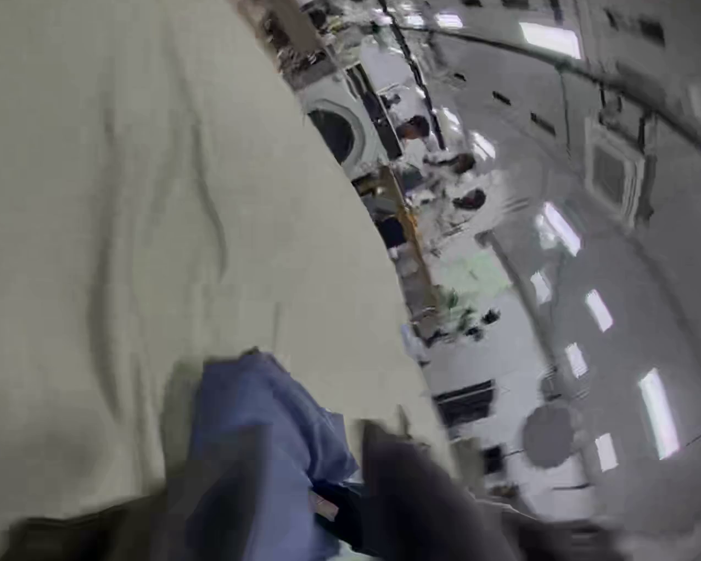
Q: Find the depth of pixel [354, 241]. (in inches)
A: 33.5
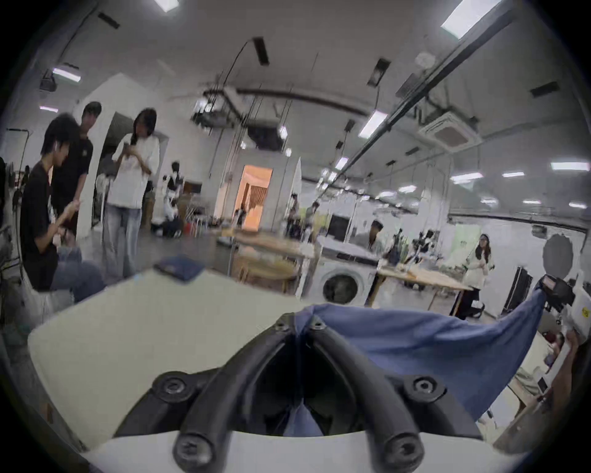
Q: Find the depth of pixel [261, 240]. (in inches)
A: 66.9
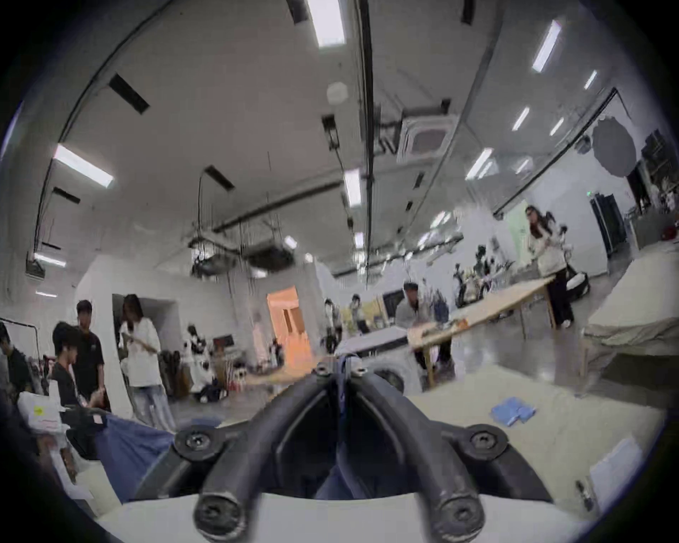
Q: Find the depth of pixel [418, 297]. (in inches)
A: 105.6
